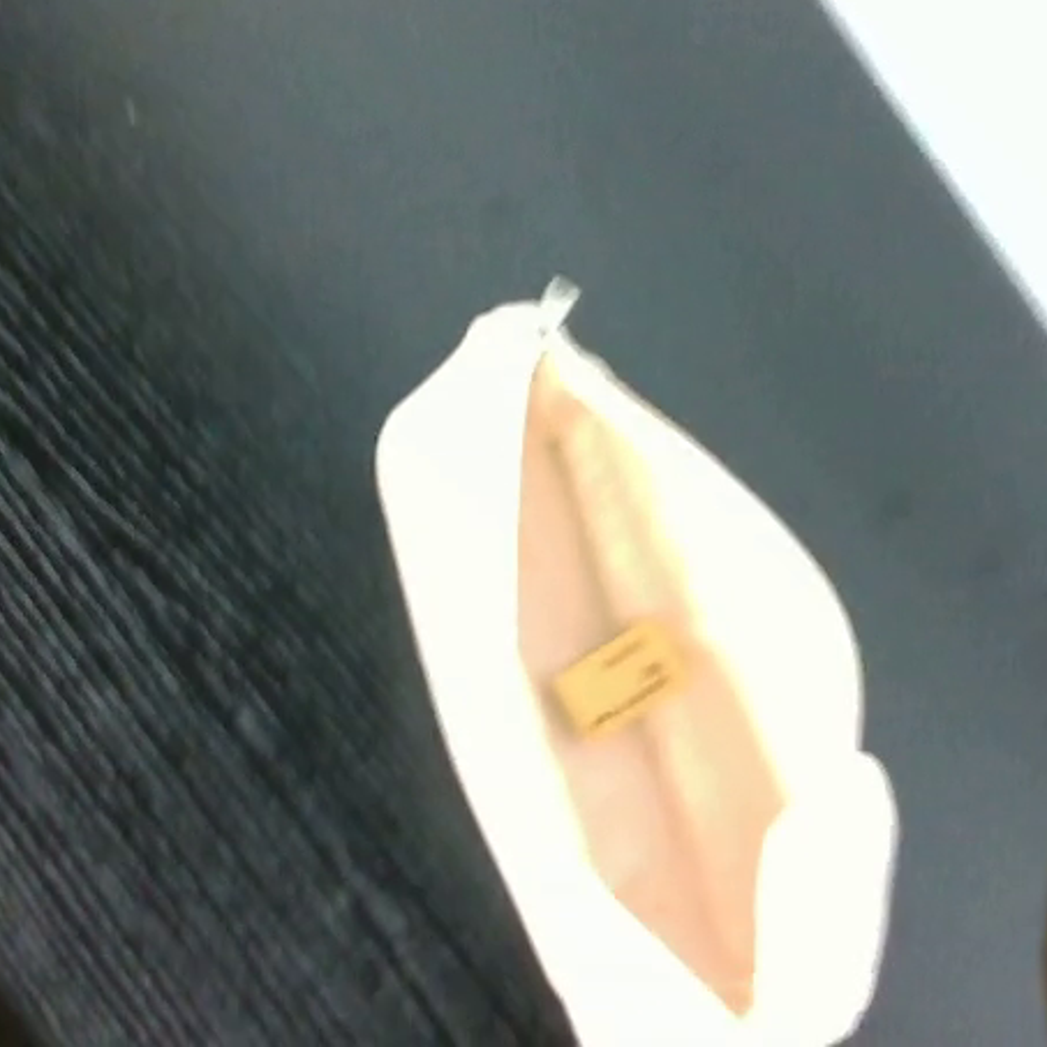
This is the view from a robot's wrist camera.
Which lies at a shorter distance from the camera: the cream-yellow eraser or the pencil case?

the pencil case

How long is it, the cream-yellow eraser? Answer in mm.

39mm

I'd like to know the width of the cream-yellow eraser. Answer in mm.

23mm

